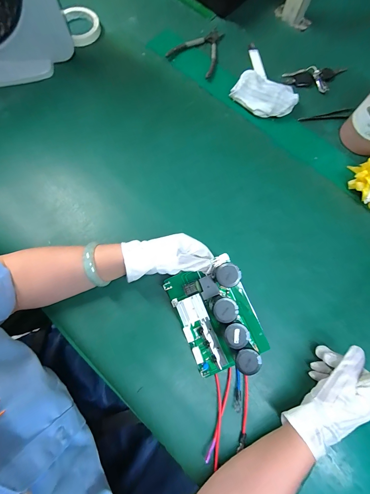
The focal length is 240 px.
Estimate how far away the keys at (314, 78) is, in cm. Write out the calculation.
Edges: (281, 79), (346, 70)
Actual size ≈ 14.3 cm
Size in the image = sqrt((346 - 281)^2 + (79 - 70)^2) = 66 px
Distance from the camera = focal length * actual size / size in the image = 240 * 14.3 / 66 = 52.0 cm
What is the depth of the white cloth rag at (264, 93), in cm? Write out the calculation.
Edges: (235, 84), (292, 109)
Actual size ≈ 12.9 cm
Size in the image = sqrt((292 - 235)^2 + (109 - 84)^2) = 62 px
Distance from the camera = focal length * actual size / size in the image = 240 * 12.9 / 62 = 49.9 cm
